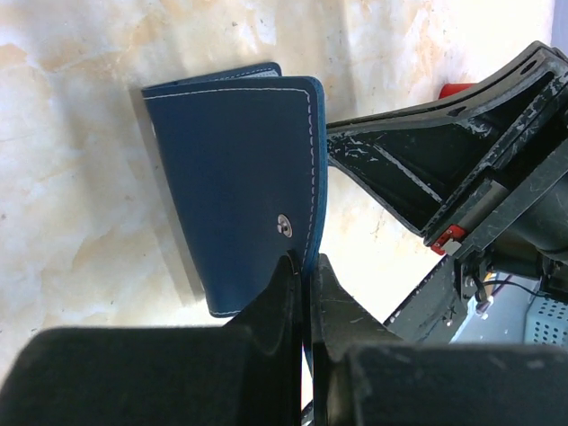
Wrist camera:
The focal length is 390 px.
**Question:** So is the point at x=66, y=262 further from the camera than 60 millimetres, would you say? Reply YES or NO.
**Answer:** YES

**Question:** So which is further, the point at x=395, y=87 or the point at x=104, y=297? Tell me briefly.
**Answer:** The farther one is the point at x=395, y=87.

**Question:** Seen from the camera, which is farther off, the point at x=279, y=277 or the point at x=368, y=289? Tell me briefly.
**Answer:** The point at x=368, y=289 is further.

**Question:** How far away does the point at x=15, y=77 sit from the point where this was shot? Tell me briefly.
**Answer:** 128 millimetres from the camera.

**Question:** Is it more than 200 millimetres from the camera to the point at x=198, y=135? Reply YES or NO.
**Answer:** NO

